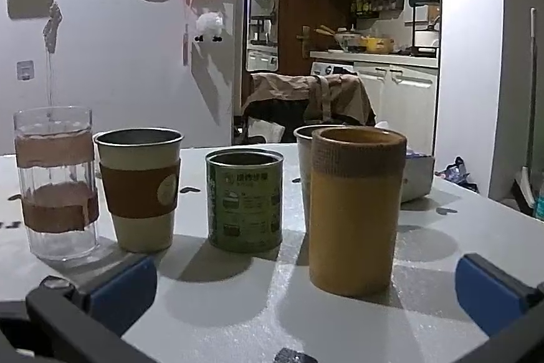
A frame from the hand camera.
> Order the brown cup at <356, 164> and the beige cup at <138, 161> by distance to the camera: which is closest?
brown cup
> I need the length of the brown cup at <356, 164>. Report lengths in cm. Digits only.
13.1
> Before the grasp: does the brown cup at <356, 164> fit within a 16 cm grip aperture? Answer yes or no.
Yes.
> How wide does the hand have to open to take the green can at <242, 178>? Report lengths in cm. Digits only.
6.5
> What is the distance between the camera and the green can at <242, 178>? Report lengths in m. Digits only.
0.391
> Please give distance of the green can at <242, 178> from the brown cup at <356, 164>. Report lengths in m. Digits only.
0.120
